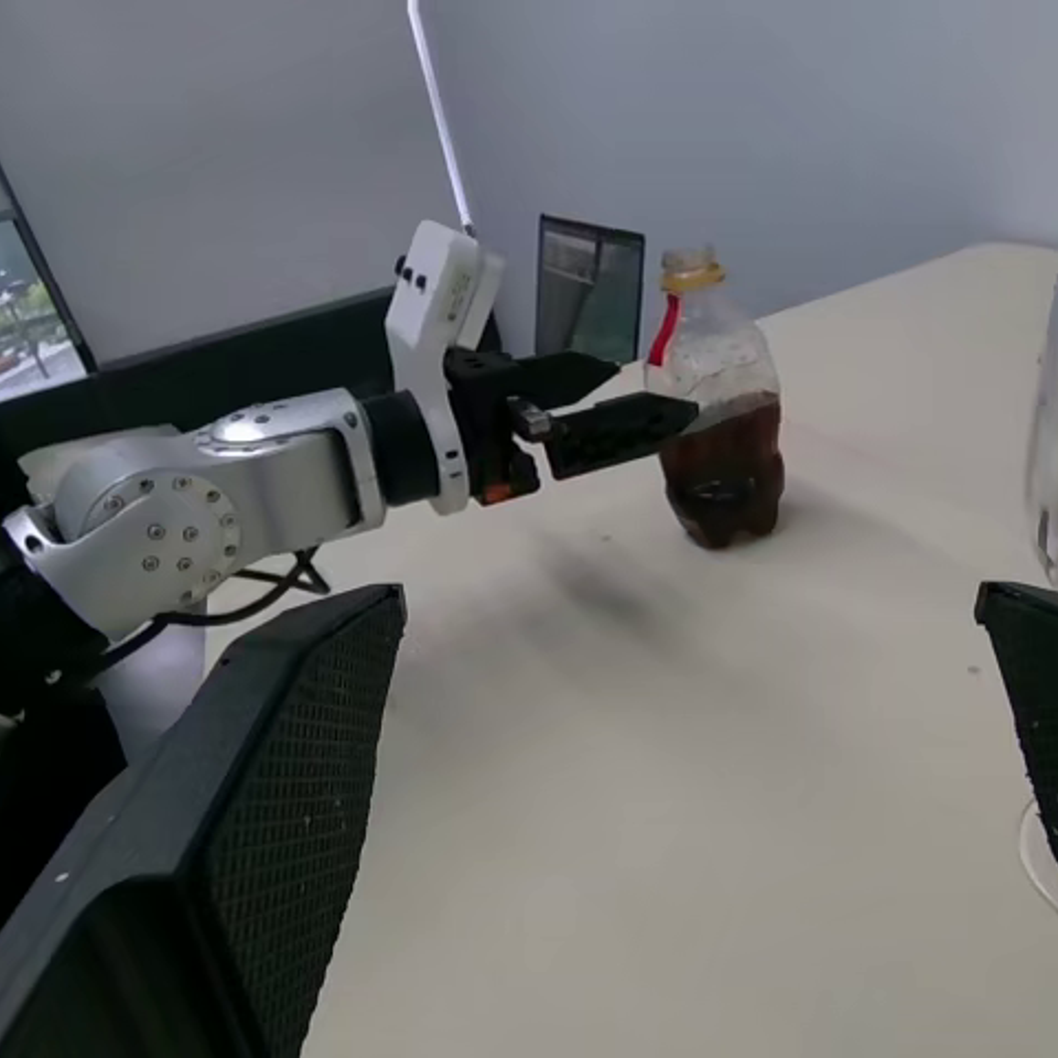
Would the dark drink be left of centre in a horizontally flipped copy of this image?
Answer:
yes
Reading the image from its top edge downward, does the red strip come before the dark drink?
Answer:
yes
Right or left: which direction should I push the bottle @ (710, 358) to close its gap with the photo's centre line?
Answer:
left
